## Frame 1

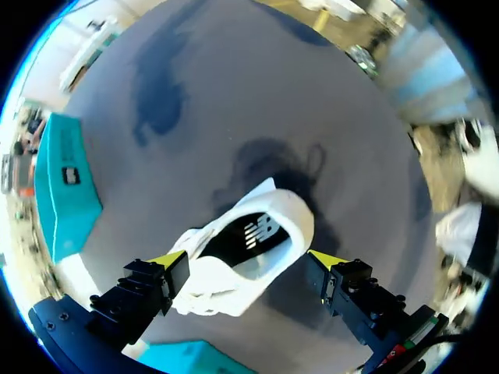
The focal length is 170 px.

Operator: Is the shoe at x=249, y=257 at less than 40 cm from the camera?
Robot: Yes
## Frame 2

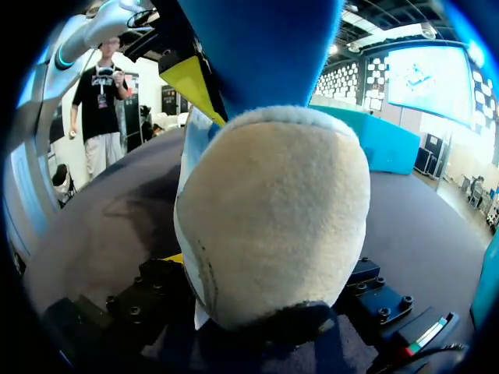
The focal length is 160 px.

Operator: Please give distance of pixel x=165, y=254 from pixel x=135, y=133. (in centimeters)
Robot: 307.7 cm
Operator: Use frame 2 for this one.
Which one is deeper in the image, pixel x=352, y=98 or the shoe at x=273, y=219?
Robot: Pixel x=352, y=98
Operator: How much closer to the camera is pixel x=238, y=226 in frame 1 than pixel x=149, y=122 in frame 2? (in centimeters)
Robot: 248.0 cm
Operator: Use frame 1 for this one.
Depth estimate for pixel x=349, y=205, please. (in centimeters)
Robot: 22.8 cm
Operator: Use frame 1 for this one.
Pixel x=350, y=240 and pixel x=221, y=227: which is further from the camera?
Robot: Pixel x=350, y=240
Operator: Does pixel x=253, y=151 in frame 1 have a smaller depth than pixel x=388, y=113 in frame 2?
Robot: Yes
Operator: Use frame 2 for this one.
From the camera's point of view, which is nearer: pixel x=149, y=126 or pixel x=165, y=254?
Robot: Pixel x=165, y=254
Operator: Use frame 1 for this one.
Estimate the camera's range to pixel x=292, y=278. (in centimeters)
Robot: 24.2 cm
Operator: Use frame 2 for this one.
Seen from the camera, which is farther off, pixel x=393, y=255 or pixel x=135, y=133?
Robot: Pixel x=135, y=133
